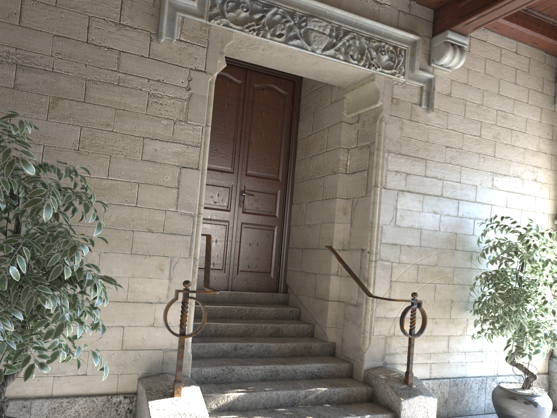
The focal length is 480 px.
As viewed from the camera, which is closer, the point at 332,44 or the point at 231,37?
the point at 231,37

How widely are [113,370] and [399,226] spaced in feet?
7.21

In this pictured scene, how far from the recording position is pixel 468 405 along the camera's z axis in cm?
386

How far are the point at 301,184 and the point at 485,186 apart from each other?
1.56 m

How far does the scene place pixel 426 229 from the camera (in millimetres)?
3711

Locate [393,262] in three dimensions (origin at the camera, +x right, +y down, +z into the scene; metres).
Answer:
(0.85, 0.23, 3.57)

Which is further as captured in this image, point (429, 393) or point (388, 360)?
point (388, 360)

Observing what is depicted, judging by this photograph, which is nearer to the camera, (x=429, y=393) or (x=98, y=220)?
(x=98, y=220)

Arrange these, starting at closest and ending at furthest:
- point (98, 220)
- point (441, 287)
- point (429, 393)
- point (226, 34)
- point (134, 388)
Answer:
point (98, 220)
point (134, 388)
point (226, 34)
point (429, 393)
point (441, 287)

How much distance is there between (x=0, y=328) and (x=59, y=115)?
4.17ft

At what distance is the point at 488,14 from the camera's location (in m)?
3.34

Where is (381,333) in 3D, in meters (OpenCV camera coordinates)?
(0.75, 0.75, 3.52)

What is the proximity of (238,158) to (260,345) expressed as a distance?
171 cm

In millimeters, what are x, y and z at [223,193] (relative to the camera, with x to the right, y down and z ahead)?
(-484, -336, 4265)

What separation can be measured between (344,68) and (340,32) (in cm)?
24

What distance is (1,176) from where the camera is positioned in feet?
6.59

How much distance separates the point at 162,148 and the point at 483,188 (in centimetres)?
264

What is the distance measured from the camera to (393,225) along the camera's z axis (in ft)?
11.7

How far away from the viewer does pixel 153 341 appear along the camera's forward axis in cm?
281

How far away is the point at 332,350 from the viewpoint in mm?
3774

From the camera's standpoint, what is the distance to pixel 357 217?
3.70m

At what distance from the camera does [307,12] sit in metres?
3.25

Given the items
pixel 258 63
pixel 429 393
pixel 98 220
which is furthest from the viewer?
pixel 258 63
